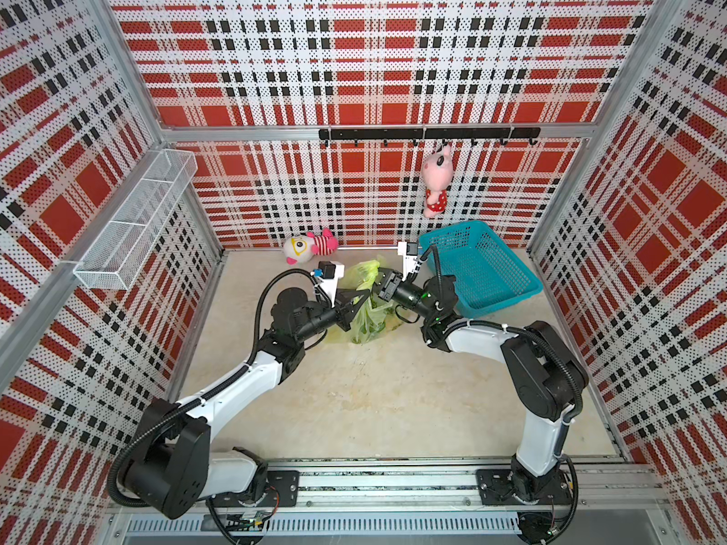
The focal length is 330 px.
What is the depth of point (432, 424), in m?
0.843
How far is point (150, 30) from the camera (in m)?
0.750
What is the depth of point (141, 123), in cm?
86.5
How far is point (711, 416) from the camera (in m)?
0.643
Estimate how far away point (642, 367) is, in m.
0.797
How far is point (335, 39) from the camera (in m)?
0.763
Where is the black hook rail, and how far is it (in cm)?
(472, 134), 89.4 cm
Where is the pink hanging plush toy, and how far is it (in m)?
(436, 169), 0.923 m
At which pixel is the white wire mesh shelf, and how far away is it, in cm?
(113, 262), 69.5 cm
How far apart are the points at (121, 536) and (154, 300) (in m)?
0.533
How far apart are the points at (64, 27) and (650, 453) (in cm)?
154.7
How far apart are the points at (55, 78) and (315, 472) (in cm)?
96.2
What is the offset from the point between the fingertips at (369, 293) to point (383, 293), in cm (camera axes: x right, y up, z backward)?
3.1, 0.0, 1.8
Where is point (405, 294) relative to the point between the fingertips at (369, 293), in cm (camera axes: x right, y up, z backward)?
8.2, -0.4, 0.5
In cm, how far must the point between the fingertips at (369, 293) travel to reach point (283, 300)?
21.7
